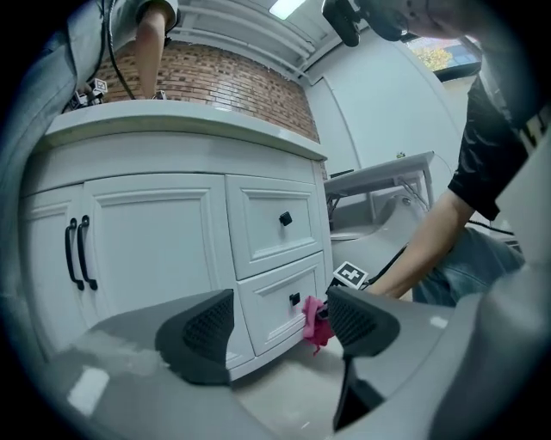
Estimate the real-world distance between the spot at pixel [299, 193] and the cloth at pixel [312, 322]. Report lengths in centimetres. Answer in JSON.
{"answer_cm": 37.9}

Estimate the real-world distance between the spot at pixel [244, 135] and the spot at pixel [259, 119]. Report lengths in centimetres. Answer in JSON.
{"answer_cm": 5.7}

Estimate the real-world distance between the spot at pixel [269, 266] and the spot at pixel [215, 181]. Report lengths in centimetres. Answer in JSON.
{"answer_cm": 21.9}

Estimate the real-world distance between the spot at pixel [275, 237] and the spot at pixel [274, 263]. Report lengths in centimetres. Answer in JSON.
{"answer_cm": 6.2}

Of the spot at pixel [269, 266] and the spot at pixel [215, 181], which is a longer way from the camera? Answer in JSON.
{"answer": "spot at pixel [269, 266]"}

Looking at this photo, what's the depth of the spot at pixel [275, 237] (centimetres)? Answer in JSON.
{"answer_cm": 31.4}

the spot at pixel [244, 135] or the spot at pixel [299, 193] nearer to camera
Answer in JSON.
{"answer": "spot at pixel [244, 135]"}

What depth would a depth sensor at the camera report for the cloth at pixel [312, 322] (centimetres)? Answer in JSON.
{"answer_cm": 31.2}

